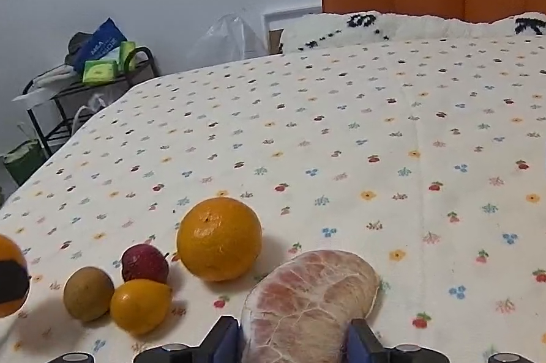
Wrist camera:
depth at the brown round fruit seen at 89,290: 0.199 meters
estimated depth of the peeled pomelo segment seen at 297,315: 0.135 meters
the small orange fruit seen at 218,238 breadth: 0.038 meters
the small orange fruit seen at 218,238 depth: 0.195 meters
